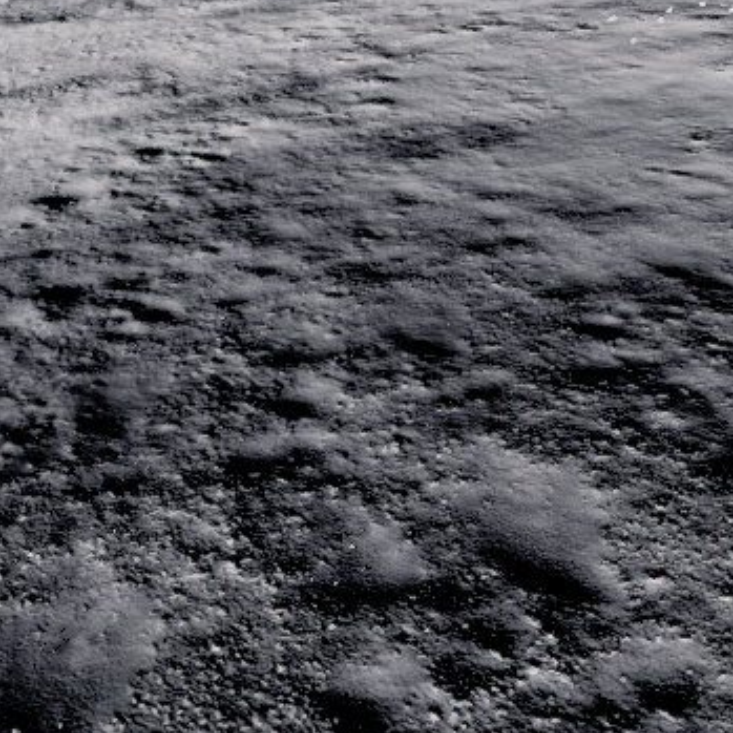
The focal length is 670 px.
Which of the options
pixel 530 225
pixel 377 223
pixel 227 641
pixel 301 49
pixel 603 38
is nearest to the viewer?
pixel 227 641

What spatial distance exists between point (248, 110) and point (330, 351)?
13.4 m

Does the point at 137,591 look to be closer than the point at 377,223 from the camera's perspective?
Yes

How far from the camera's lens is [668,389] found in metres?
7.37

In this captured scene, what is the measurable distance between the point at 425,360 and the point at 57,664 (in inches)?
202

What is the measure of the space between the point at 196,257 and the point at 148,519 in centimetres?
669

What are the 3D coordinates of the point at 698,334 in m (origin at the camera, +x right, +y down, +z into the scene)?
(4.30, -0.40, 8.20)

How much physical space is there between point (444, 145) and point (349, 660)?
42.5 ft

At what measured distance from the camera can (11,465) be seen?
27.1 ft

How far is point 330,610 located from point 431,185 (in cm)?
1016

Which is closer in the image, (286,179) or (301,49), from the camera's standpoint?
(286,179)

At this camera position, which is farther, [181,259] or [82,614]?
[181,259]

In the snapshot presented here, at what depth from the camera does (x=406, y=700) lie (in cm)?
491

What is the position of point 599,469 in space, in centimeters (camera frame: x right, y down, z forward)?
(238, 106, 648)

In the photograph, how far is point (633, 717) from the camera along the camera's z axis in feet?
14.4

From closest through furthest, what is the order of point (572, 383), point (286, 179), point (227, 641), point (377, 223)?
point (227, 641) < point (572, 383) < point (377, 223) < point (286, 179)

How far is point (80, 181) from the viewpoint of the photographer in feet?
58.5

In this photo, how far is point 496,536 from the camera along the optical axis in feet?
19.8

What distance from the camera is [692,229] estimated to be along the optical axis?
10641mm

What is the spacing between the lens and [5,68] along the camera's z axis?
96.0 ft

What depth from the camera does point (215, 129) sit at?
19536 millimetres

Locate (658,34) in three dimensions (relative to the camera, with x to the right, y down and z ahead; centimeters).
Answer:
(891, -993, 2016)

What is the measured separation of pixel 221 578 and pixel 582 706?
3383 mm
